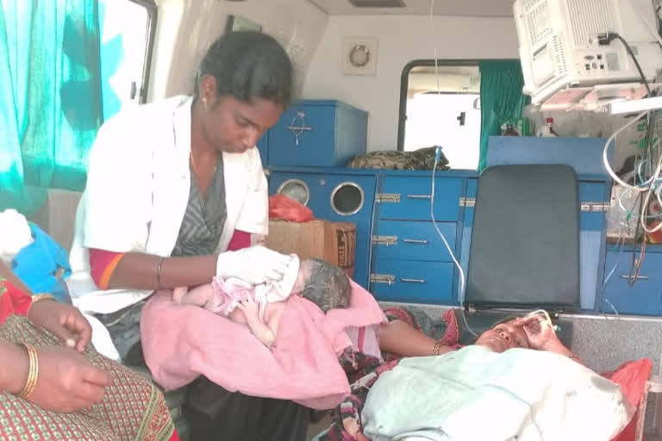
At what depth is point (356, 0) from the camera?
405cm

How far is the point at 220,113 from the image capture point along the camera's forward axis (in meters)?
1.78

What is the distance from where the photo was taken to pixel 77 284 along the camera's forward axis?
72.1 inches

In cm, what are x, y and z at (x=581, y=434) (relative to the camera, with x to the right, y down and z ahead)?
(56, 48, 142)

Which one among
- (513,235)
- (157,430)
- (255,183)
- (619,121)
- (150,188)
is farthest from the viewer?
(619,121)

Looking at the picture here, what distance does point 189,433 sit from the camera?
1762 mm

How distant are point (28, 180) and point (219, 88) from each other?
1.03 m

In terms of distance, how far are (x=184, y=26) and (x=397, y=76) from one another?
1652 millimetres

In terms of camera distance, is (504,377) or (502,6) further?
(502,6)

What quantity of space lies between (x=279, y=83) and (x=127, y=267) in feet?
2.10

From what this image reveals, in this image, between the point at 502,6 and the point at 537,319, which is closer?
the point at 537,319

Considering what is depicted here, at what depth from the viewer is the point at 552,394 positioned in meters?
1.45

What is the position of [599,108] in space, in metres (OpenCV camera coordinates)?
(0.97, -0.41, 2.31)

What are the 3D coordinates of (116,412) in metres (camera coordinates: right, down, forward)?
(-0.40, 0.36, 1.20)

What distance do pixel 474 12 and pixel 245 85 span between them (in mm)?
2907

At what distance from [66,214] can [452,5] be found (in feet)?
9.05

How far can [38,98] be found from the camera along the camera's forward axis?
2.38 metres

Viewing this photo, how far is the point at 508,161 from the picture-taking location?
352 cm

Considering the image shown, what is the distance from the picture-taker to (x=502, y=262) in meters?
3.21

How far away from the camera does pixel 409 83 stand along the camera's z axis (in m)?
4.38

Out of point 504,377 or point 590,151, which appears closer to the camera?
point 504,377

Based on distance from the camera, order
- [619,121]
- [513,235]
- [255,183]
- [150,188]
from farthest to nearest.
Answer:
[619,121]
[513,235]
[255,183]
[150,188]

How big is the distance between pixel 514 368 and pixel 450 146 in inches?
117
